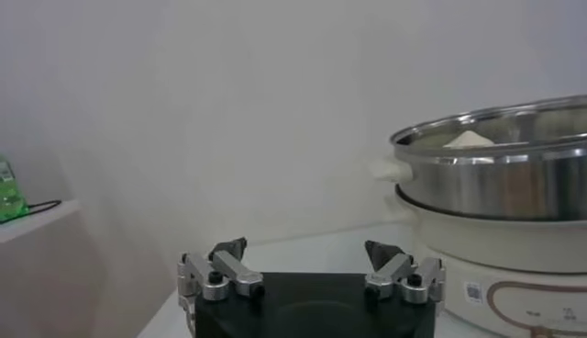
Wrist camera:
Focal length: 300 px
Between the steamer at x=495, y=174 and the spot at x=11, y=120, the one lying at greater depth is the spot at x=11, y=120.
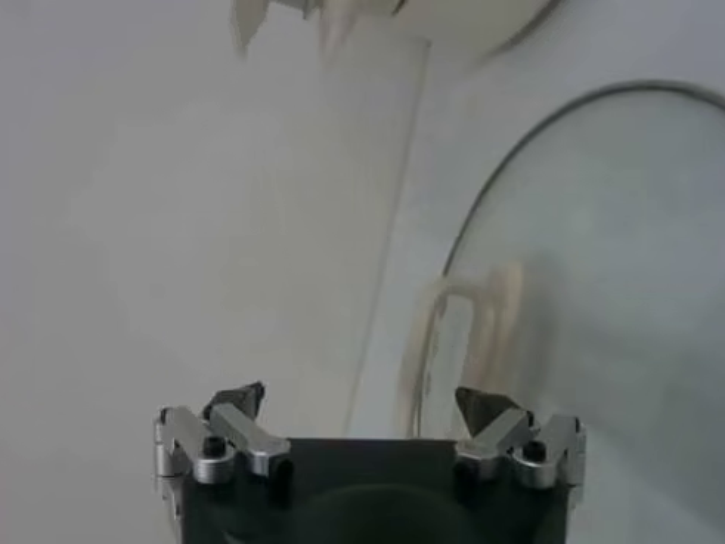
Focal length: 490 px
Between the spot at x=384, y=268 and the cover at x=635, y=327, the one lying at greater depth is the spot at x=384, y=268.
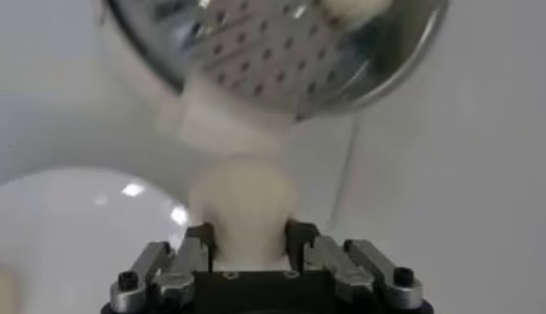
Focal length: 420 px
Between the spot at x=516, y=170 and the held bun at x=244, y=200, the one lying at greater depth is the spot at x=516, y=170.
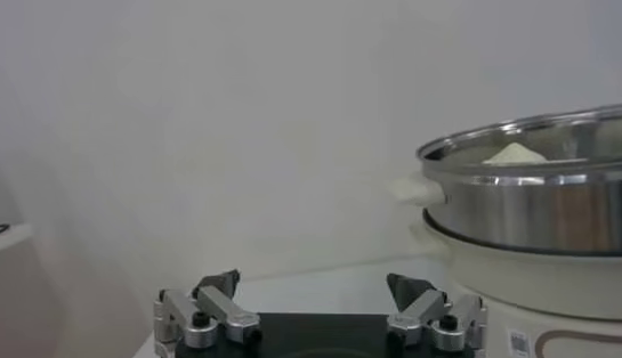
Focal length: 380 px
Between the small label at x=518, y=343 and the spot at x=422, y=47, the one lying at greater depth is the spot at x=422, y=47.
